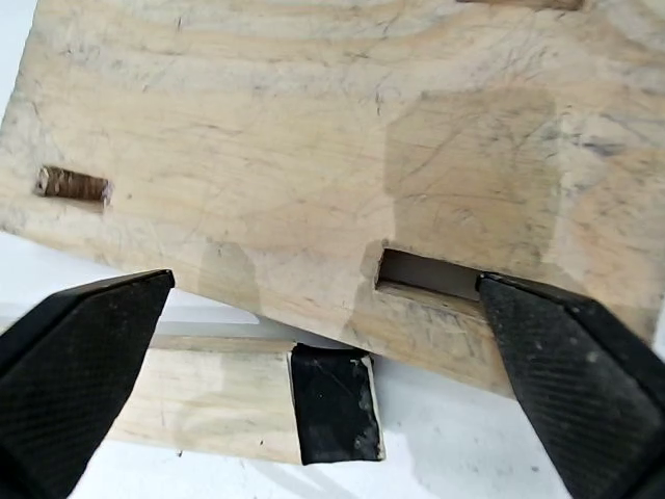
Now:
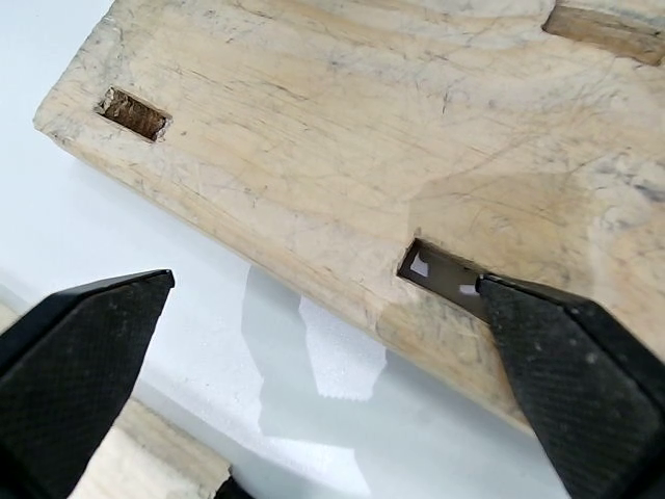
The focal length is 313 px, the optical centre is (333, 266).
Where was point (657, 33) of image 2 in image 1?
out of view
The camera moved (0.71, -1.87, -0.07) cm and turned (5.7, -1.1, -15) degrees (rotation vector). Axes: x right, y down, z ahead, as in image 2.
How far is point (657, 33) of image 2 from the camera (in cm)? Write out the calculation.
Same point in image 1: out of view, so can't triangulate
Estimated depth ≈ 8.8 cm
